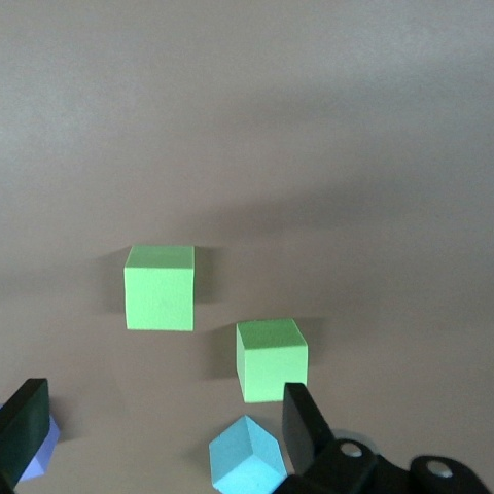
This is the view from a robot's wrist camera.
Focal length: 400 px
Prompt: If each half of the frame held a separate inventory, which half's inventory, left or right, would be missing the purple block located at <38, 468>?
Response: Right

Prompt: Horizontally in the camera view, the space between the purple block located at <38, 468> and the green block located at <160, 272> lies on which side of the green block located at <160, 272>, left or right?
Response: Left

